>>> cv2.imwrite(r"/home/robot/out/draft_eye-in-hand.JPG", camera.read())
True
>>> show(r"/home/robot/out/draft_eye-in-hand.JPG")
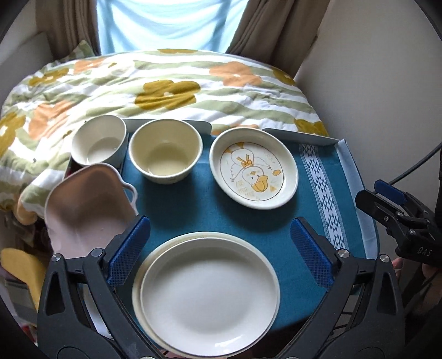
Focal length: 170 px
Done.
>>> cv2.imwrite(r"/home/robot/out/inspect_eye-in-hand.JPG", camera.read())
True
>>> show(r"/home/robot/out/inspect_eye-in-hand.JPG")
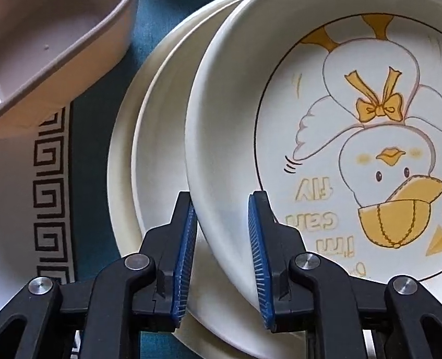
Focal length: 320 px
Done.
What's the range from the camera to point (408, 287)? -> 6.9 centimeters.
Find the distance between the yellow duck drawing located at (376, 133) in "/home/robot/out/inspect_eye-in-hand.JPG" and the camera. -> 13.2 centimeters.
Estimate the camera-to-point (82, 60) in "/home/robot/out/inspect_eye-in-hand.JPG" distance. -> 12.2 centimeters.
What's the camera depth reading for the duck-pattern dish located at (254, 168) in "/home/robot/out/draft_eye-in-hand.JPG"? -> 32.5 centimeters.
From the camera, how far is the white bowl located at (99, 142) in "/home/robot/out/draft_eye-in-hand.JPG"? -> 26.7 centimeters.
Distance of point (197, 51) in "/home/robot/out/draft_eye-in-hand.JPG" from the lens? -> 88.6 centimeters.
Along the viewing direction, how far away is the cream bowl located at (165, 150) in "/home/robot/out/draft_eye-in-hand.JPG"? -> 28.9 centimeters.
